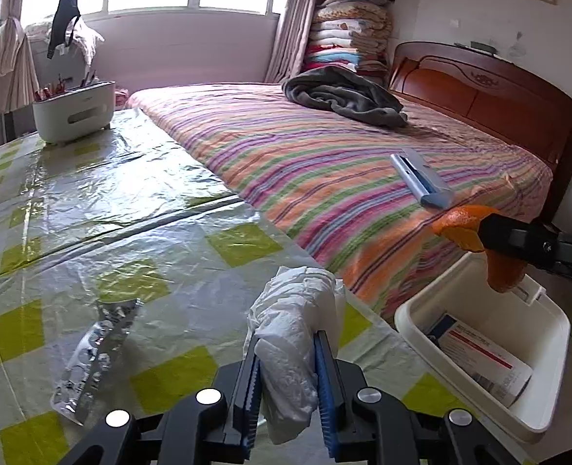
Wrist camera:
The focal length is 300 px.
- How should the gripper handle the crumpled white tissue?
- Pinch it gently so it doesn't tear.
- Along the viewing direction, how far away is the desk at (103, 186), in cm?
- 35.9 cm
- From the spot at (488, 228), how far is the crumpled white tissue wad at (296, 322), in cm?
- 11.0 cm
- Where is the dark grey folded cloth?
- It is lying on the striped bedspread.
- Tell me: the crumpled white tissue wad at (296, 322) or the spot at (474, 235), which is nearer the camera?
- the crumpled white tissue wad
- Compute the depth of the empty silver blister pack at (98, 362) in camera coordinates. I need it in cm.
- 14.5 cm
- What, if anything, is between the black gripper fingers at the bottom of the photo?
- A crumpled white tissue is between the fingers.
